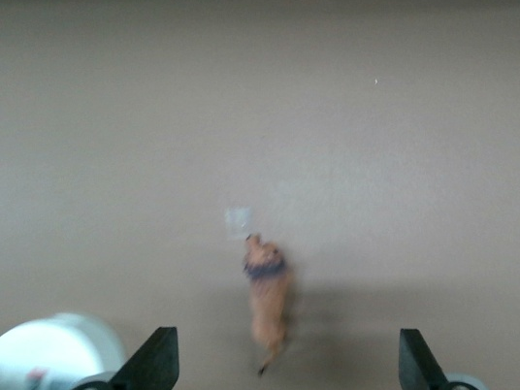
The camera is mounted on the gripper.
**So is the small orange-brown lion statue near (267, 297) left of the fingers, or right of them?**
left

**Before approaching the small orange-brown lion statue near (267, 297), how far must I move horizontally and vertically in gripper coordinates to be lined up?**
left: 2.8 centimetres and down: 3.5 centimetres

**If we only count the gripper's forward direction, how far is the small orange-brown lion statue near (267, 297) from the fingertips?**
14.3 centimetres

